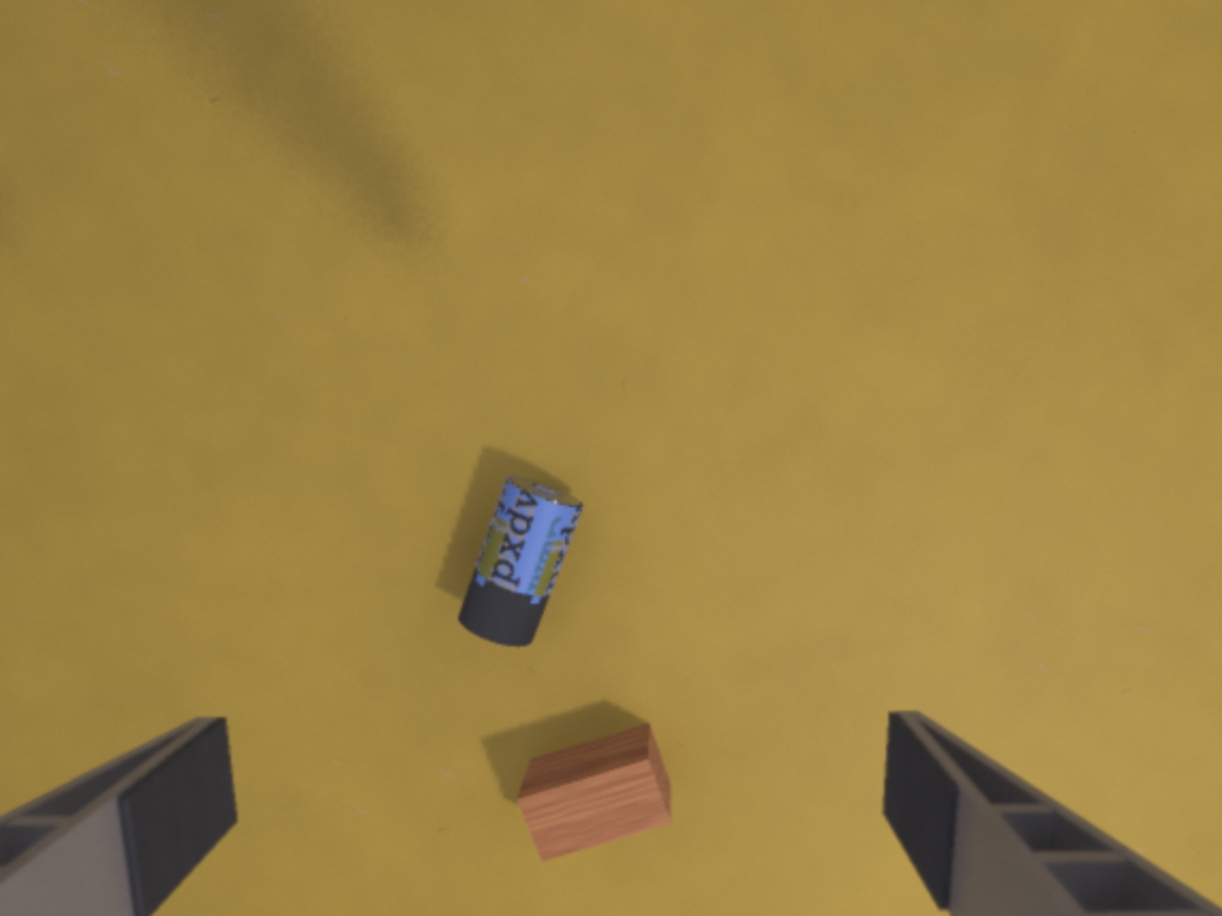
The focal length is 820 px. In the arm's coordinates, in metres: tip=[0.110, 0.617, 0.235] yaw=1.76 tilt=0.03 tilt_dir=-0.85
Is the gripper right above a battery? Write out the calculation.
Battery: pixel (518, 561)
Where the gripper would land: (621, 529)
Offset right in the picture ≈ -0.031 m
Offset up in the picture ≈ -0.005 m
Picture right, in the arm's axes = (cos(yaw), sin(yaw)) = (cos(1.76), sin(1.76)) = (-0.188, 0.982)
Picture up, in the arm's axes = (-sin(yaw), cos(yaw)) = (-0.982, -0.188)
Move = offset right · picture right + offset up · picture up = -0.031 · (-0.188, 0.982) + (-0.005) · (-0.982, -0.188) = (0.011, -0.030) m
Goal = tip + move = (0.110, 0.617) + (0.011, -0.030) = (0.121, 0.587) m
Distance to move = √(0.011² + (-0.030)²) = 0.032 m
Lined up (within 0.02 m)? 0.032 ≥ 0.02, so no
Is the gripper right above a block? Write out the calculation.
Block: pixel (596, 792)
Where the gripper would land: (621, 529)
Offset right in the picture ≈ -0.008 m
Offset up in the picture ≈ -0.083 m
Picture right, in the arm's axes = (cos(yaw), sin(yaw)) = (cos(1.76), sin(1.76)) = (-0.188, 0.982)
Picture up, in the arm's axes = (-sin(yaw), cos(yaw)) = (-0.982, -0.188)
Move = offset right · picture right + offset up · picture up = -0.008 · (-0.188, 0.982) + (-0.083) · (-0.982, -0.188) = (0.083, 0.008) m
Goal = tip + move = (0.110, 0.617) + (0.083, 0.008) = (0.193, 0.625) m
Distance to move = √(0.083² + 0.008²) = 0.083 m
Lined up (within 0.02 m)? 0.083 ≥ 0.02, so no
